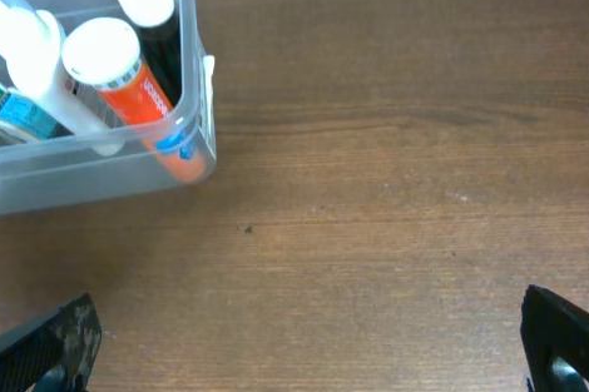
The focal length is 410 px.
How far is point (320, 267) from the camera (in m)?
0.277
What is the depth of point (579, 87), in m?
0.319
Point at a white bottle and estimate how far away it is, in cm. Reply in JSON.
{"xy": [23, 30], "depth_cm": 21.8}
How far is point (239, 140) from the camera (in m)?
0.318
